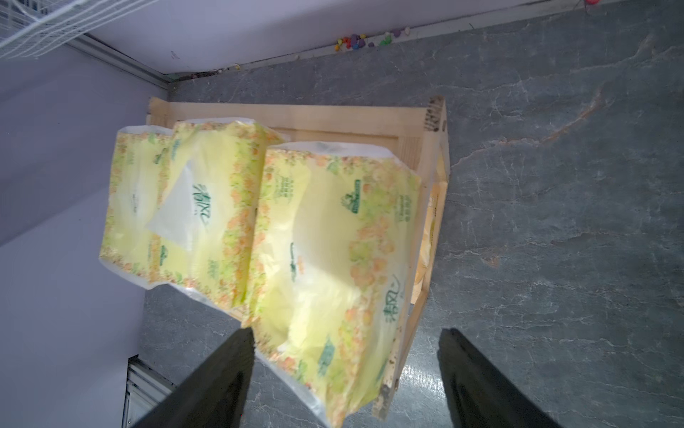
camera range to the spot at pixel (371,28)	38.8 cm.
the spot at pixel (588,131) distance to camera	28.5 cm.
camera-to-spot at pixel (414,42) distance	37.3 cm.
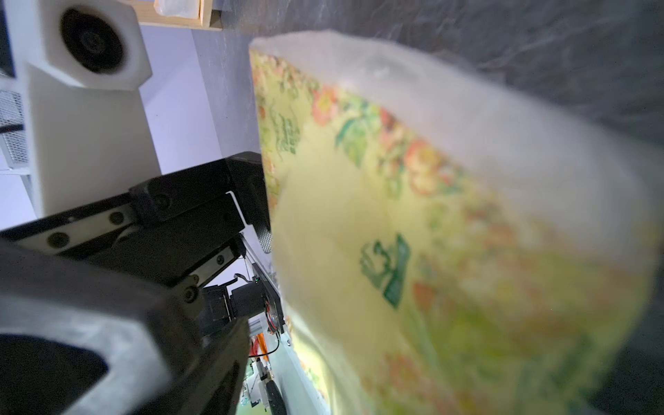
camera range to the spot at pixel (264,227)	14.7 cm.
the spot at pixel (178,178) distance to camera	12.0 cm.
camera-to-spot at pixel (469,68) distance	6.3 cm.
